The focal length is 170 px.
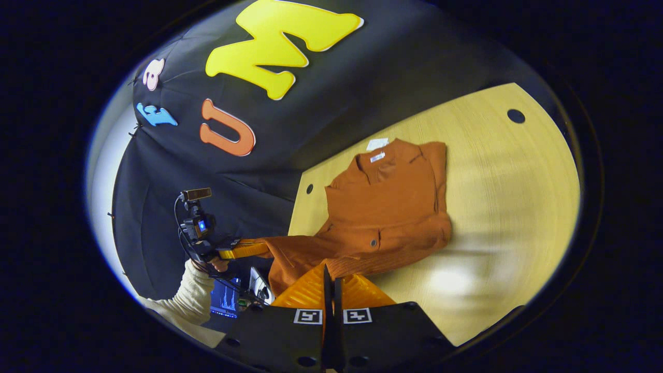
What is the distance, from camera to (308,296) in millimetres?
82

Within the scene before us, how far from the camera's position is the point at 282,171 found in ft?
2.902

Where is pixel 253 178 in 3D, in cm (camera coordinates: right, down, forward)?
(-47.7, -8.0, 92.2)

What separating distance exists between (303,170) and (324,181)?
0.223 meters

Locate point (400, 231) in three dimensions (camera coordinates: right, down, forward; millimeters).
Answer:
(152, 103, 340)

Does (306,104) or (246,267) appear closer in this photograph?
(306,104)

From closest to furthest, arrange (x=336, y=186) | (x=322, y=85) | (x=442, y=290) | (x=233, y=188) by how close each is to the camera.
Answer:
(x=442, y=290) < (x=322, y=85) < (x=336, y=186) < (x=233, y=188)

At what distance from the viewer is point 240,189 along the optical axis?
0.944 m

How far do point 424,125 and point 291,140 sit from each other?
461mm

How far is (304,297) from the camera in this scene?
0.081 m

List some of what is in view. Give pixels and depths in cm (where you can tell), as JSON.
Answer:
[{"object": "table", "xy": [497, 197]}, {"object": "garment", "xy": [393, 212], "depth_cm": 36.8}, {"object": "lit screen", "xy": [225, 298], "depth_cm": 79.2}]

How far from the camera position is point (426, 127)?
0.383 meters

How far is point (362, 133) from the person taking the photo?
0.537m

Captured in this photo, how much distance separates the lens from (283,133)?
1.792 feet

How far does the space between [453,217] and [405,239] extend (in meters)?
0.116

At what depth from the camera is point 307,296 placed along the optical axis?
0.083 m

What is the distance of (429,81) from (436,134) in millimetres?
164

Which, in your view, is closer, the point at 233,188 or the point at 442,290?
the point at 442,290
